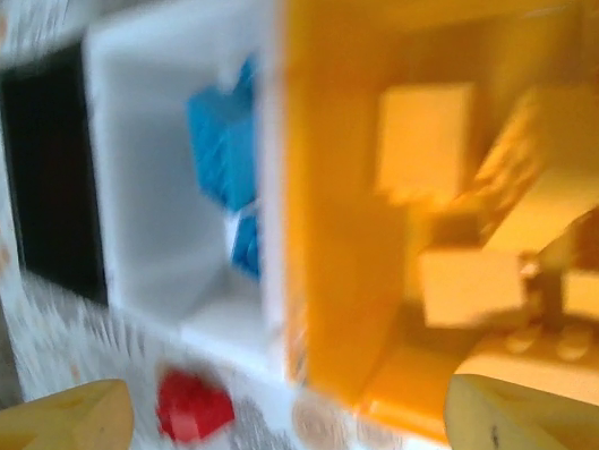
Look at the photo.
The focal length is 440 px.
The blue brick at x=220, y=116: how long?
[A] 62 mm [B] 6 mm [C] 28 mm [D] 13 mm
A
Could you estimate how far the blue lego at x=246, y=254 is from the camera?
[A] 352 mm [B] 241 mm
B
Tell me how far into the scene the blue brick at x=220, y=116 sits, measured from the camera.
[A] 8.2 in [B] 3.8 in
A
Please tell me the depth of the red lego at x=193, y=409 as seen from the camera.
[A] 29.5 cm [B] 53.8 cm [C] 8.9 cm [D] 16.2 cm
A
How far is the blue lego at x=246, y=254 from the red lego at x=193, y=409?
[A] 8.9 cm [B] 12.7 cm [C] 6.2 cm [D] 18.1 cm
B
